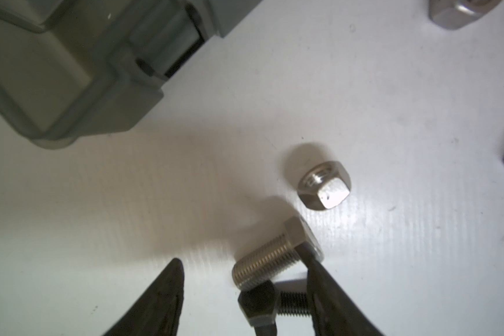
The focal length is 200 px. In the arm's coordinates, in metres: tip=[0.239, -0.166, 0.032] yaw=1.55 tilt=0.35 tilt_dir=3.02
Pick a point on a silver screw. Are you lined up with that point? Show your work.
Silver screw: pixel (264, 259)
Spot straight below the gripper: (243, 245)
Offset right in the picture: about 0.011 m
Offset up in the picture: about -0.005 m
Picture right, in the arm's axes = (cos(yaw), sin(yaw)) = (cos(1.55), sin(1.55)) = (0.021, 1.000)
Picture up, in the arm's axes = (-sin(yaw), cos(yaw)) = (-1.000, 0.021)
Move = offset right * picture right + offset up * picture up = 0.011 * (0.021, 1.000) + (-0.005) * (-1.000, 0.021) = (0.005, 0.011) m
Target = tip + move = (0.239, -0.166) + (0.005, 0.011) = (0.244, -0.155) m
Length of the move = sqrt(0.005^2 + 0.011^2) = 0.012 m
Lined up (within 0.02 m)? 0.012 < 0.02, so yes
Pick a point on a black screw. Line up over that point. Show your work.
Black screw: pixel (264, 304)
Spot straight below the gripper: (243, 245)
Offset right in the picture: about 0.011 m
Offset up in the picture: about -0.025 m
Picture right, in the arm's axes = (cos(yaw), sin(yaw)) = (cos(1.55), sin(1.55)) = (0.021, 1.000)
Picture up, in the arm's axes = (-sin(yaw), cos(yaw)) = (-1.000, 0.021)
Move = offset right * picture right + offset up * picture up = 0.011 * (0.021, 1.000) + (-0.025) * (-1.000, 0.021) = (0.025, 0.010) m
Target = tip + move = (0.239, -0.166) + (0.025, 0.010) = (0.264, -0.156) m
Length of the move = sqrt(0.025^2 + 0.010^2) = 0.027 m
Lined up before the move (within 0.02 m)? 0.027 >= 0.02, so no
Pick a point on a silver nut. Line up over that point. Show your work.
Silver nut: pixel (325, 184)
Spot straight below the gripper: (243, 245)
Offset right in the picture: about 0.036 m
Offset up in the picture: about 0.041 m
Picture right, in the arm's axes = (cos(yaw), sin(yaw)) = (cos(1.55), sin(1.55)) = (0.021, 1.000)
Picture up, in the arm's axes = (-sin(yaw), cos(yaw)) = (-1.000, 0.021)
Move = offset right * picture right + offset up * picture up = 0.036 * (0.021, 1.000) + 0.041 * (-1.000, 0.021) = (-0.040, 0.037) m
Target = tip + move = (0.239, -0.166) + (-0.040, 0.037) = (0.199, -0.129) m
Length of the move = sqrt((-0.040)^2 + 0.037^2) = 0.054 m
Lined up before the move (within 0.02 m)? 0.054 >= 0.02, so no
